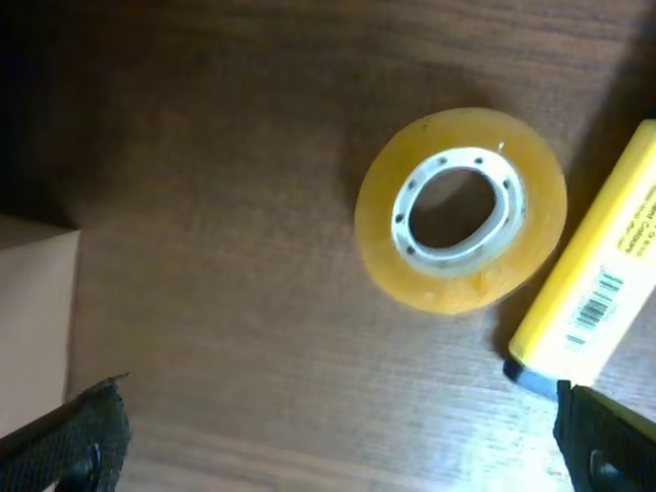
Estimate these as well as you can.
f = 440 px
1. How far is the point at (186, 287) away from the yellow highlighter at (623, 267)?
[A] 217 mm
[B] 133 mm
[B]
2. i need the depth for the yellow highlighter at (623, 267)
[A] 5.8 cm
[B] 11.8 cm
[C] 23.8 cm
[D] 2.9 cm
[B]
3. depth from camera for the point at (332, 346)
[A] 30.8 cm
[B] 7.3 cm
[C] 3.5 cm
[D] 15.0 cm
[D]
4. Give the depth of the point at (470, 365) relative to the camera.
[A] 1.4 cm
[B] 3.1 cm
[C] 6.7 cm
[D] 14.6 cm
[D]
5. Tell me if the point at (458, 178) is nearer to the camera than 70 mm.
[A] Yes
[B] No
[B]
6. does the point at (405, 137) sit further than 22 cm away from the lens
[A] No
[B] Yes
[A]
